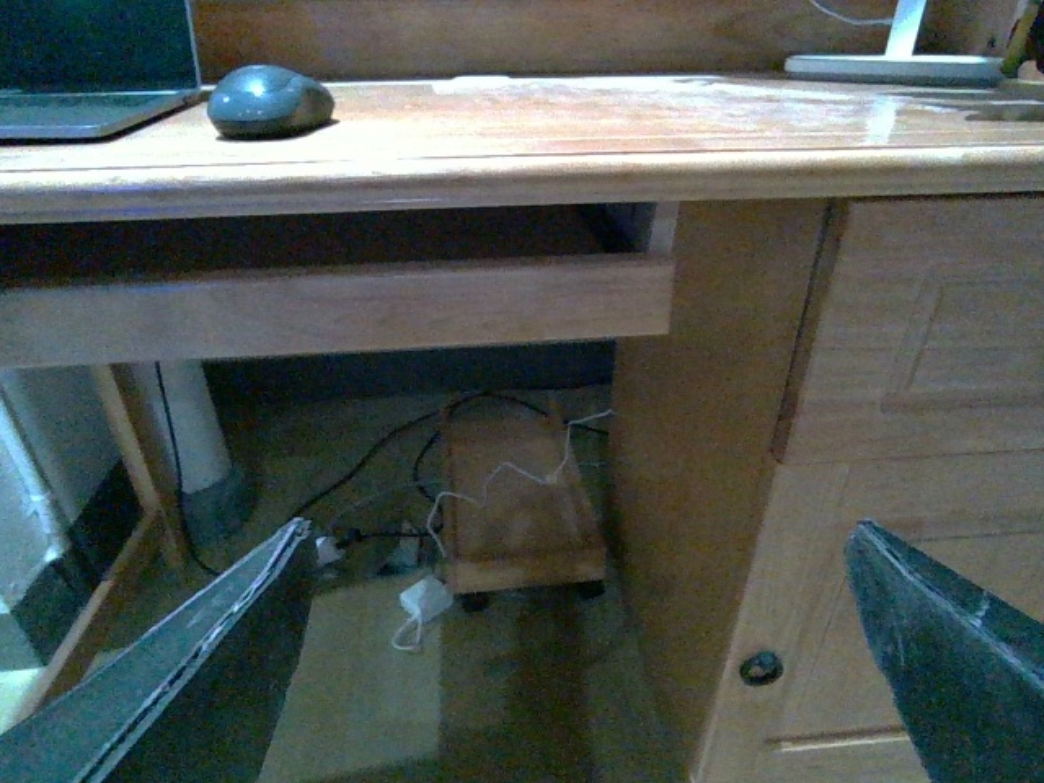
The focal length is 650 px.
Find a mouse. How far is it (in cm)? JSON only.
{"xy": [263, 101], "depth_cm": 37.9}
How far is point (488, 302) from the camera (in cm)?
36.3
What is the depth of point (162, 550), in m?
1.127
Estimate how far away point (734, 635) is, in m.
0.575
